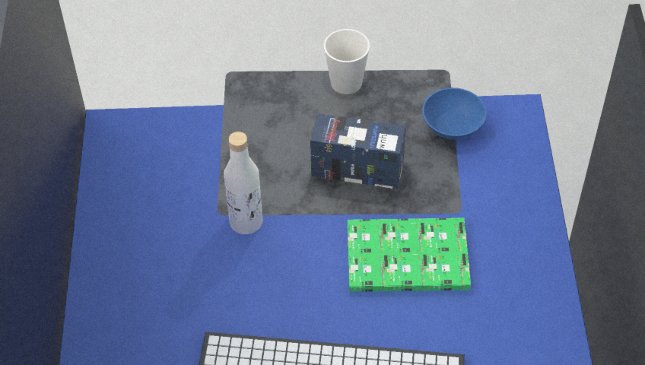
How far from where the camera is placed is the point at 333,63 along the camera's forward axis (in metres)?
2.358

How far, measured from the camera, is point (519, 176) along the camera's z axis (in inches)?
90.62

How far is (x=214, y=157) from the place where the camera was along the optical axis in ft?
7.668

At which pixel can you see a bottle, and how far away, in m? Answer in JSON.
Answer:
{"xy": [243, 187], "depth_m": 2.120}

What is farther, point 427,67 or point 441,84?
point 427,67

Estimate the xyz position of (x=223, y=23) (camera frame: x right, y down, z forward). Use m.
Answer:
(-0.278, -0.445, 3.500)

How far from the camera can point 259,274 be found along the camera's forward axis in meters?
2.175

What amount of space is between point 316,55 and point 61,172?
4.476 feet

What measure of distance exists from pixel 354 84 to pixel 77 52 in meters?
1.277

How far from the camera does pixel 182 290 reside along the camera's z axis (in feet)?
7.075

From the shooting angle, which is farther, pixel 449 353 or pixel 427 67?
pixel 427 67

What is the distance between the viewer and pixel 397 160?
2221 millimetres

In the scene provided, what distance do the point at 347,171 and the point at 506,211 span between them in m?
0.298

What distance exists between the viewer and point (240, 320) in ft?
6.951

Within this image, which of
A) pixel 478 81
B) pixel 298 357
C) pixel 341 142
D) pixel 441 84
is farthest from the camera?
pixel 478 81

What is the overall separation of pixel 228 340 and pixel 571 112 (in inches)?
60.04

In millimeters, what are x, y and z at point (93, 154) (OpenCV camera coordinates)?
(-430, -52, 2345)

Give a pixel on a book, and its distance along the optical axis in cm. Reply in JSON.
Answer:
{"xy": [408, 255], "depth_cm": 217.8}

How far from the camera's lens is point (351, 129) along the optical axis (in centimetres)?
223.8
